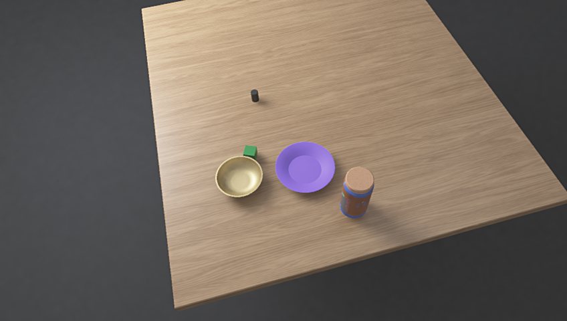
Say how far the block located at (250, 152) is from the plate located at (305, 166). 6 inches
What's the distance between the bowl located at (239, 176) and the jar located at (356, 192)? 13 inches
Find the distance between the plate located at (305, 166) and the camera. 40 inches
Camera distance of the bowl located at (239, 176)? 40 inches
How far back from the lens is the block located at (250, 152)? 40 inches
Looking from the camera, how much further away is pixel (363, 160) than the jar located at (356, 192)? 8 inches
